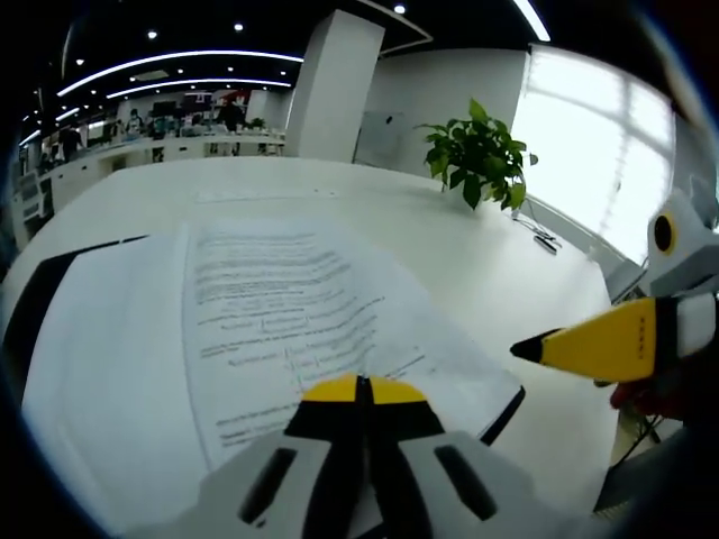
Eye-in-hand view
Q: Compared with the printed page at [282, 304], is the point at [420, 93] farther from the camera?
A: yes
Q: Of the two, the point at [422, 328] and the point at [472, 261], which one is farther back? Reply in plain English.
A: The point at [472, 261] is deeper.
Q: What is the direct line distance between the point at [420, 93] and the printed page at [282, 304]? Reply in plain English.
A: Straight line: 3.401 m.
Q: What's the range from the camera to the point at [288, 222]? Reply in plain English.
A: Somewhere near 0.278 m.
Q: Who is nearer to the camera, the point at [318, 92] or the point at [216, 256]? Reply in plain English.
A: It's the point at [216, 256].
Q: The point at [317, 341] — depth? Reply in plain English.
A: Around 0.137 m.
